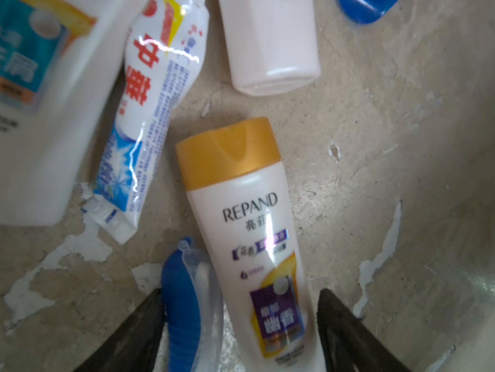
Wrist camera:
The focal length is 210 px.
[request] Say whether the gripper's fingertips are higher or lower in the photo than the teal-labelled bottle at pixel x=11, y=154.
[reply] lower
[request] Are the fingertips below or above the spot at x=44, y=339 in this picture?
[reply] above
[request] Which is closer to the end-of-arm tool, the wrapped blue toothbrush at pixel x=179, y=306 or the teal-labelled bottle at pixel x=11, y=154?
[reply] the wrapped blue toothbrush
